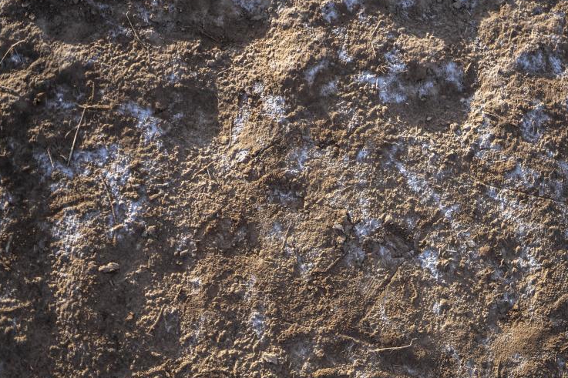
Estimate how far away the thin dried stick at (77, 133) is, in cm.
267.8
